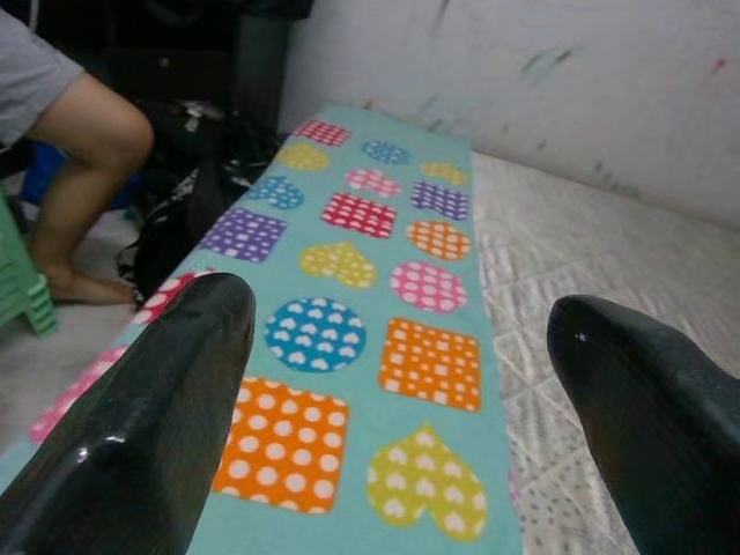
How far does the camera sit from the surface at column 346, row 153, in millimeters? Estimated at 1129 mm.
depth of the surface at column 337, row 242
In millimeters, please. 821 mm from the camera.
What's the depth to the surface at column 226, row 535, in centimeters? The camera is 40.7 cm from the surface at column 226, row 535.
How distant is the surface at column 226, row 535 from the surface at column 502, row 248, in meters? About 0.737 m, straight-line.
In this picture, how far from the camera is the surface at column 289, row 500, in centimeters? Roughly 44.7 cm from the viewpoint.
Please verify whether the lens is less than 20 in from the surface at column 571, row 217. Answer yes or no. No
